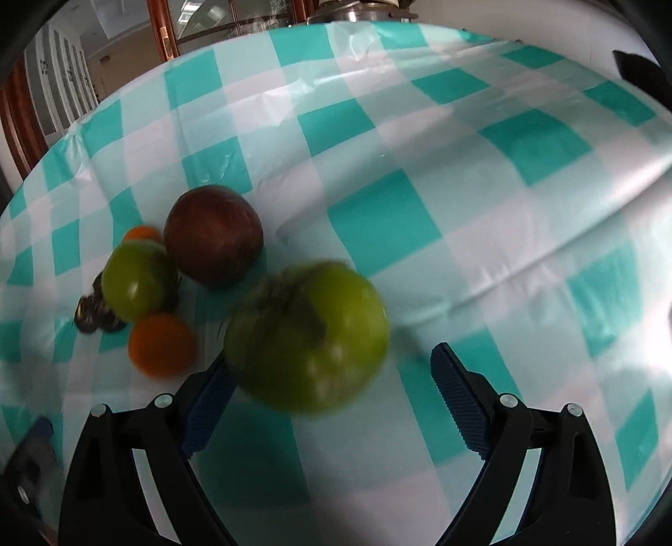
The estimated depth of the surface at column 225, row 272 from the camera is 14.6cm.
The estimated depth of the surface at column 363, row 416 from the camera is 10.8cm.
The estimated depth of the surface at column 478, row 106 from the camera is 14.0cm.
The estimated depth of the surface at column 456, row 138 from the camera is 13.7cm.
